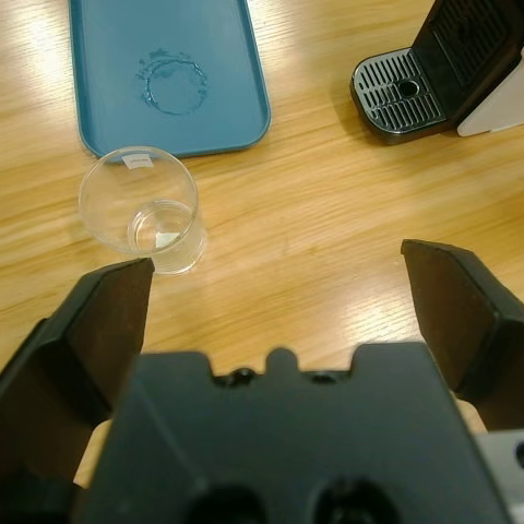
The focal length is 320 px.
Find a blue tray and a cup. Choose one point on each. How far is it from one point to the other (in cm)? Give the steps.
Blue tray: at (169, 75), depth ≈ 30.8 cm
Cup: at (138, 193), depth ≈ 28.8 cm
Offset in the image plane ≈ 12.0 cm
Depth offset = 30.8 − 28.8 = 2.0 cm
Distance = √(offset in the image plane² + depth offset²) = √(12.0² + 2.0²) = 12.2 cm
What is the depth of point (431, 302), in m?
0.100
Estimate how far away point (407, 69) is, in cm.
30.6
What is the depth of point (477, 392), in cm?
8.4
